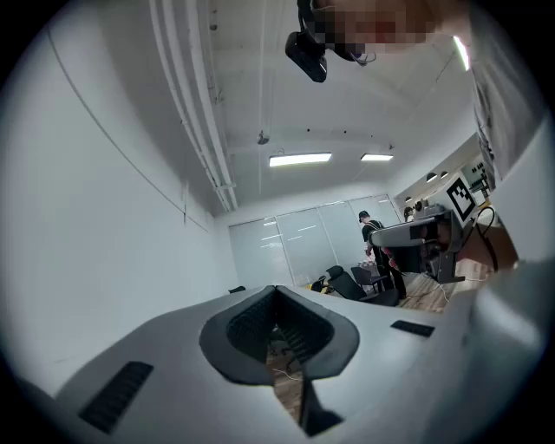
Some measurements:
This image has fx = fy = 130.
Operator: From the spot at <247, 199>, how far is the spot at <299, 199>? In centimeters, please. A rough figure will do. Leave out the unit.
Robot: 122
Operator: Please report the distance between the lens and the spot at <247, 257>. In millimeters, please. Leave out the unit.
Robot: 2470
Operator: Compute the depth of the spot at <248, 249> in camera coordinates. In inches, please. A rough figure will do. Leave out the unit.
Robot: 100
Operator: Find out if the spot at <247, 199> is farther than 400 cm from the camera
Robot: No
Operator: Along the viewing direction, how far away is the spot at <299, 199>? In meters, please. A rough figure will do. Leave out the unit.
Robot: 3.07
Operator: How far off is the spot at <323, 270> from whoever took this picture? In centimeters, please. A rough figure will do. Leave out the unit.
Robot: 253
